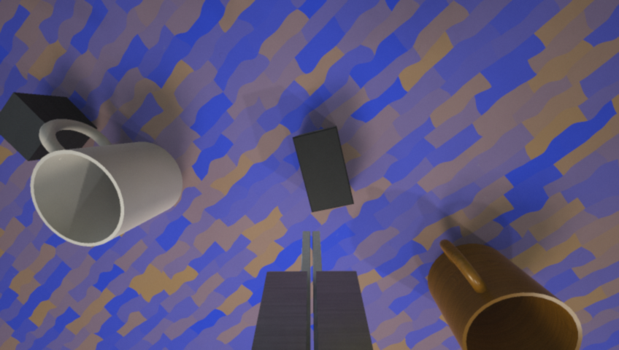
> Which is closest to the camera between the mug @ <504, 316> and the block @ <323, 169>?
The block.
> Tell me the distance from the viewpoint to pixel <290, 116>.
About 9.9 in.
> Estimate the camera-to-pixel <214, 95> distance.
About 10.0 in.
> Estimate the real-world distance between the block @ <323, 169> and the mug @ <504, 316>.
About 9.9 in.
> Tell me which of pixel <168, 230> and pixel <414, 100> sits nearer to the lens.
Pixel <414, 100>.
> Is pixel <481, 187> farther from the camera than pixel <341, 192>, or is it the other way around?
Pixel <481, 187>.
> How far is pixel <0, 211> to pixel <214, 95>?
About 13.2 in.
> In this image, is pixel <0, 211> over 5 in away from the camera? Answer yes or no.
Yes.
